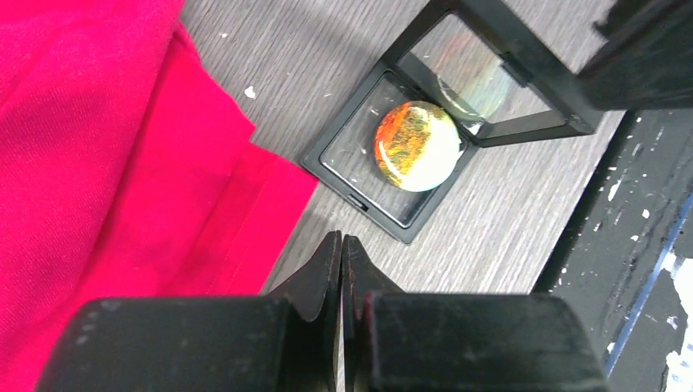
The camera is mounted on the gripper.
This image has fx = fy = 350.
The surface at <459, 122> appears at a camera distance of 18 centimeters.
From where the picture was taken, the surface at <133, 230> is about 14 centimeters away.
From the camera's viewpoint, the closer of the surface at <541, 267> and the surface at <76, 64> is the surface at <76, 64>.
